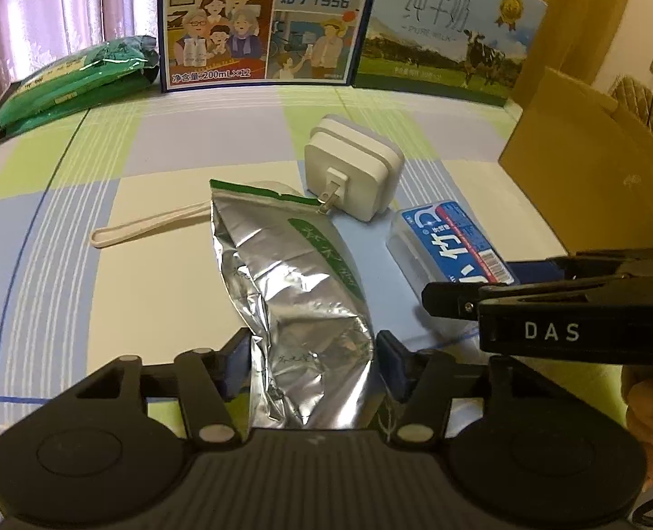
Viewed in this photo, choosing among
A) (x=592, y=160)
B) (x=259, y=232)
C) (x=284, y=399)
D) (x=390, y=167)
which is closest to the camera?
(x=284, y=399)

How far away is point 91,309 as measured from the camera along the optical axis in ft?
0.525

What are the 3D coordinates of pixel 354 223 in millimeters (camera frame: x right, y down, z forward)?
(19, -29, 237)

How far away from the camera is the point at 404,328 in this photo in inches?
7.70

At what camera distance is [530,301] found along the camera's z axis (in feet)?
0.360

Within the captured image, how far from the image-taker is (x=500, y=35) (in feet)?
1.105

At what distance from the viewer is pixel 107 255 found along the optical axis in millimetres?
183

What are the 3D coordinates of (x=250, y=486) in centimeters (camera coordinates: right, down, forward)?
(-1.2, 3.7, 4.7)

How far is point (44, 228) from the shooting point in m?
0.181

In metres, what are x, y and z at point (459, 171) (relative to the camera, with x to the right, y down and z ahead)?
(0.130, -0.091, 0.305)

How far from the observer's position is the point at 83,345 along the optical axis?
5.80 inches

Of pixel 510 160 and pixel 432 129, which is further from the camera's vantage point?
pixel 432 129

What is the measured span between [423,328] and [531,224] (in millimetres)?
178

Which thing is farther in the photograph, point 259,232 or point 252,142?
point 252,142

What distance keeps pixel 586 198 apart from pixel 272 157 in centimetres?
28.2

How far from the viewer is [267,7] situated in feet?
0.863

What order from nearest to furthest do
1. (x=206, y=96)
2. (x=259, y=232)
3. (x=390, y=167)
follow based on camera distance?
(x=259, y=232) < (x=390, y=167) < (x=206, y=96)

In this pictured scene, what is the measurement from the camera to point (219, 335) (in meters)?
0.170

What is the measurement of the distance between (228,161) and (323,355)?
0.189 metres

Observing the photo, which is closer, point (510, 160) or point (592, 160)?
point (592, 160)

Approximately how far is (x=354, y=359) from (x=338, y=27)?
34.4 centimetres

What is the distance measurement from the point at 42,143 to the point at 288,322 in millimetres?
312

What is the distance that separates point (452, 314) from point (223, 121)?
0.256 metres
